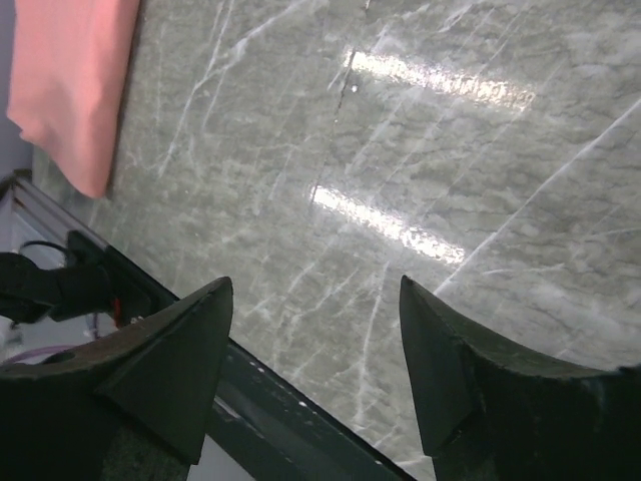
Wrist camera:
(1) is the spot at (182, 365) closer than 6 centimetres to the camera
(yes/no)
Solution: No.
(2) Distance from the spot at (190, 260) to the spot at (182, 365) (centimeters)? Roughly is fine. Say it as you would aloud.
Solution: Thirty-three centimetres.
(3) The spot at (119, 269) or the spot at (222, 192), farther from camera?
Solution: The spot at (119, 269).
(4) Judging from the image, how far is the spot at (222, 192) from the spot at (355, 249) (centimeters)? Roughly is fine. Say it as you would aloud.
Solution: Fifteen centimetres.
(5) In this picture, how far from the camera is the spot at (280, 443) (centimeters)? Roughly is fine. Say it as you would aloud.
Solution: Thirty-seven centimetres.
